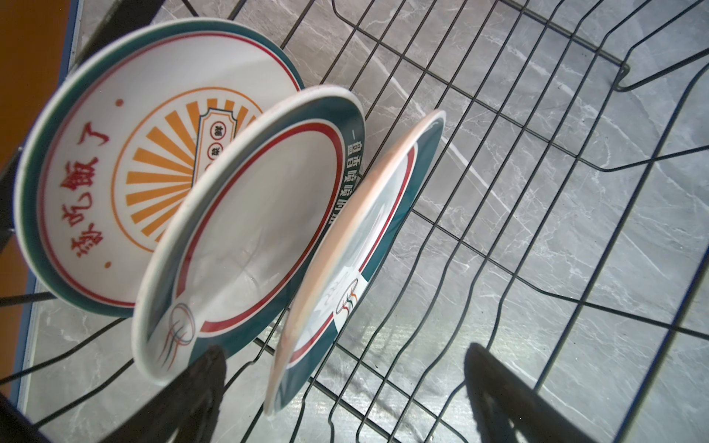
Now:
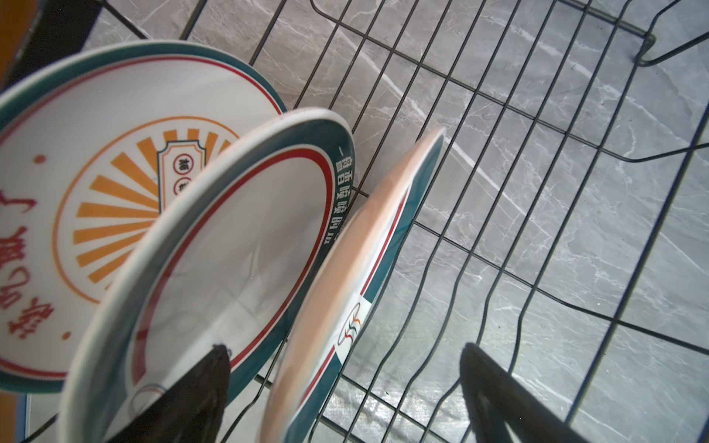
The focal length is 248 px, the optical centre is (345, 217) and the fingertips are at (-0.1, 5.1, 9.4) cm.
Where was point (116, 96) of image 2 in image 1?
[181, 61]
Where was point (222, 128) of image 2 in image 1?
[252, 104]
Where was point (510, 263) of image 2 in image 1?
[494, 255]
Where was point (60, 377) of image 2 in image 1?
[100, 300]
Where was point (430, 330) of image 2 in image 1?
[419, 311]
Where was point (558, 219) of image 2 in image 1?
[539, 218]
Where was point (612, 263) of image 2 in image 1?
[585, 262]
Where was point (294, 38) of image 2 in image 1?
[314, 38]
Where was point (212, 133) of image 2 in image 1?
[244, 107]
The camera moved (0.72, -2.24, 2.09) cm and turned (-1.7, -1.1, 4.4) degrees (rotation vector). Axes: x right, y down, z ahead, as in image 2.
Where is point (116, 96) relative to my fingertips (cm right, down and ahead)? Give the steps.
Same point in image 1: (181, 61)
Lens distortion: small
Corrected for the turn = (181, 61) rotated by (1.7, 1.1, -4.4) degrees = (173, 66)
Shift in x = 173 - 116 = 57 px
Pixels from centre = 173 - 345 = -172 px
Depth = (focal length * move right - pixels from centre * move ahead) / shift = (248 * 0.72 - (-172) * 2.09) / 57 = (178.56 - (-359.48)) / 57 = 538.04 / 57 = 9.4 cm
Right of the camera ~ -8.7 cm
Down from the camera ~ -4.3 cm
Offset = (right, down, depth) - fingertips = (-8.7, -4.3, 9.4) - (-0.1, 5.1, 9.4) = (-8.6, -9.4, 0.0) cm
Would closing now pinch that exact spot? no
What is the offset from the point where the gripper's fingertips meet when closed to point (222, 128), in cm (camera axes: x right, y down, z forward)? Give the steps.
Same point in image 1: (252, 104)
Lens distortion: small, but non-square pixels can throw off triangulation
Estimated depth ~ 14.1 cm
Right of the camera ~ -7.0 cm
Down from the camera ~ -4.7 cm
Offset = (right, down, depth) - fingertips = (-7.0, -4.7, 14.1) - (-0.1, 5.1, 9.4) = (-6.9, -9.8, 4.7) cm
Would closing now pinch that exact spot? no
